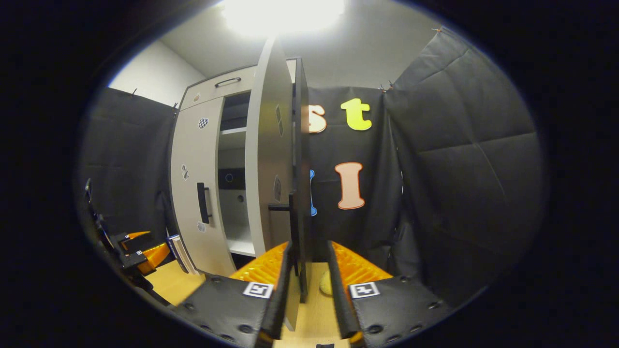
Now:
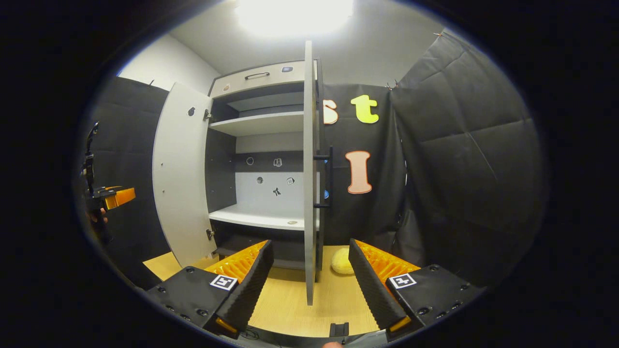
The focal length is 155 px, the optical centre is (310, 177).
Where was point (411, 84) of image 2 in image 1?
[408, 85]
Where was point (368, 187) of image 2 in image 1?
[361, 202]
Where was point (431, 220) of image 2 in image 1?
[429, 238]
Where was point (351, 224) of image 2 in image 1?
[342, 240]
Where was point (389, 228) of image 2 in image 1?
[383, 243]
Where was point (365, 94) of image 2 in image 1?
[356, 98]
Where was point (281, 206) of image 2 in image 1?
hidden
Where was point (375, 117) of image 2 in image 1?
[368, 123]
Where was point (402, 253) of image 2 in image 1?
[397, 267]
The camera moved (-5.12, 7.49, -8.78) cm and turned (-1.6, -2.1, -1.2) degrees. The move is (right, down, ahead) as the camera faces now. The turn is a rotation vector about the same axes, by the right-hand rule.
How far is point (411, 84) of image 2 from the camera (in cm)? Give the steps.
In image 1: (408, 85)
Lens distortion: too large to triangulate
Estimated depth ≈ 64.1 cm
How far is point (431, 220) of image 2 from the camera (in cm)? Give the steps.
In image 1: (429, 238)
Lens distortion: too large to triangulate
Estimated depth ≈ 60.8 cm
